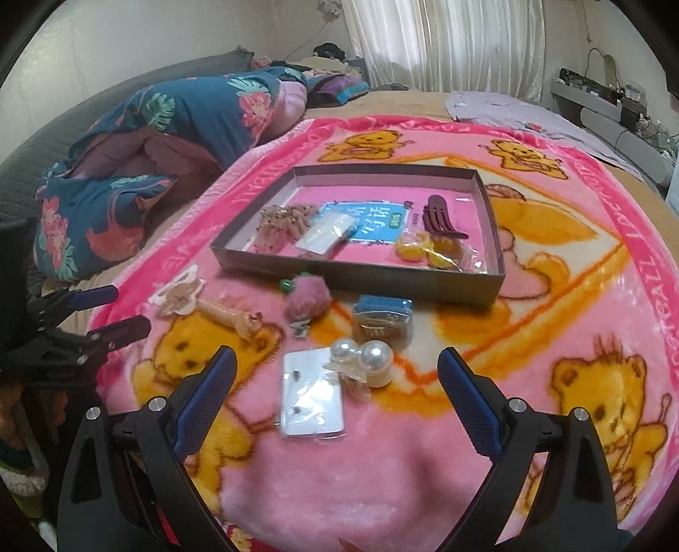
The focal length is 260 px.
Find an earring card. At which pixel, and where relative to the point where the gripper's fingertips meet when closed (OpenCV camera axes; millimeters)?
[312, 395], offset (-17, 42, 33)

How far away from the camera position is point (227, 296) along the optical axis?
0.266 m

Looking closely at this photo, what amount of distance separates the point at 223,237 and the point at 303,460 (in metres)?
0.260

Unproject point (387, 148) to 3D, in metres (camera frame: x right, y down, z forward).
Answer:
(0.110, -0.283, 0.509)

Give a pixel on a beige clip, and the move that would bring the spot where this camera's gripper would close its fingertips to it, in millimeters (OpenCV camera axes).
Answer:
(231, 319), offset (-98, 1, 97)

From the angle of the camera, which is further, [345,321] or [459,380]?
[345,321]

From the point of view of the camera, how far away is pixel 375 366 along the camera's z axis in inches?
6.21

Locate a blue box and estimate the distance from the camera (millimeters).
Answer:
(382, 316), 187 millimeters

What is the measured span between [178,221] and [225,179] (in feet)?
0.484

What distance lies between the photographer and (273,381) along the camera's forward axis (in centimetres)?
18.2

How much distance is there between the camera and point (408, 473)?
0.410 ft

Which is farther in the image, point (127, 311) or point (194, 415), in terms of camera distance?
point (127, 311)

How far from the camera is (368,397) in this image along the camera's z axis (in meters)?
0.166

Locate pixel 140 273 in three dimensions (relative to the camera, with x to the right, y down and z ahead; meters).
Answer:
(-0.324, -0.010, 0.341)

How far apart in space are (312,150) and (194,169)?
31.2cm

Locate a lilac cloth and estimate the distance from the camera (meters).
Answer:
(531, 115), 0.754 meters

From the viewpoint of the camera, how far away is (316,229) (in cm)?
28.9

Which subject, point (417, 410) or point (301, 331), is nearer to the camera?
point (417, 410)

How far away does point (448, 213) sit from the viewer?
307 millimetres

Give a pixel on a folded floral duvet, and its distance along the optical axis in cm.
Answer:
(149, 161), 51.4 cm

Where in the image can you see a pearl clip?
[365, 361]

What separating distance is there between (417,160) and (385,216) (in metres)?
0.217

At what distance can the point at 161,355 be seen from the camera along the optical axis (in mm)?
217
